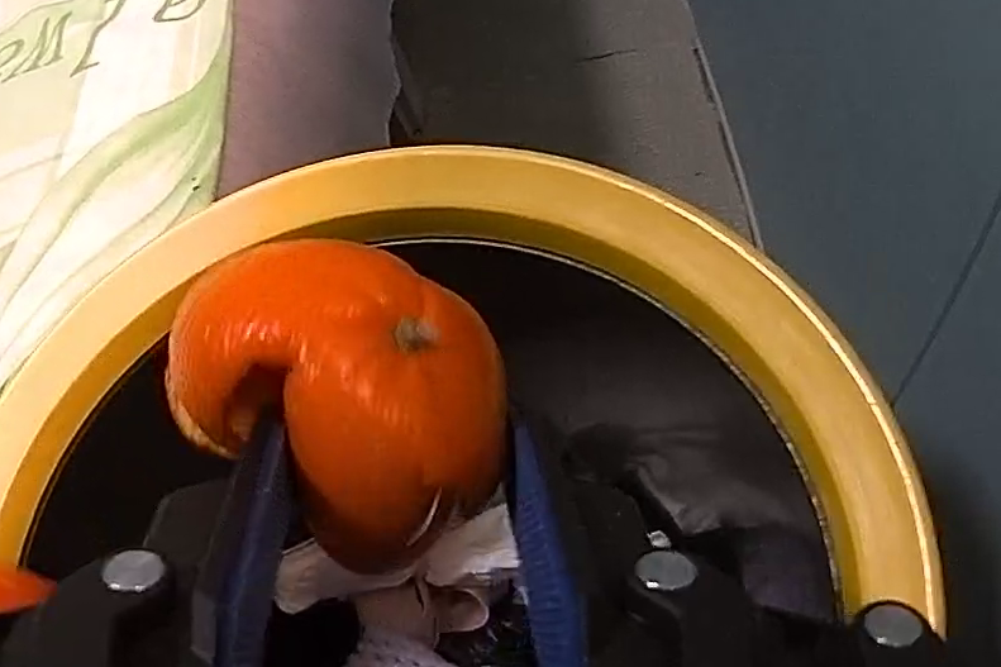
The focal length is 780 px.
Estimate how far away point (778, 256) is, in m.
0.681
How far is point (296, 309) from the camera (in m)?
0.111
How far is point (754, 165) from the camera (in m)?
0.729
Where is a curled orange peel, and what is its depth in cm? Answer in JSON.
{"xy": [365, 390], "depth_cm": 10.4}
